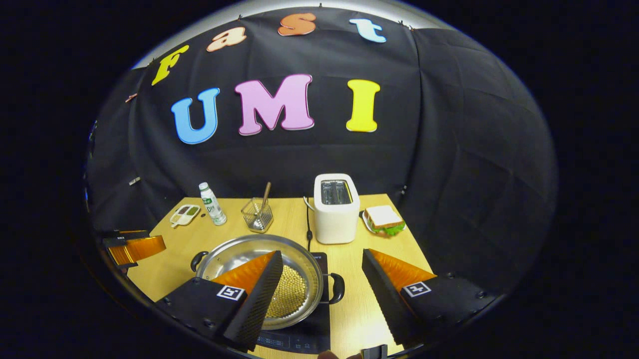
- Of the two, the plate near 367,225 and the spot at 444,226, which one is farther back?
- the spot at 444,226
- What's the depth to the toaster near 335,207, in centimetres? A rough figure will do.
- 42cm
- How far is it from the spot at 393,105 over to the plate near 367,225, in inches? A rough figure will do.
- 28in
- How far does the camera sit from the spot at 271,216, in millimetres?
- 607mm
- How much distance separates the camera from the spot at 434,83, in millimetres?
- 561mm
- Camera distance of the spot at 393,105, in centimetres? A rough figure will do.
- 70cm
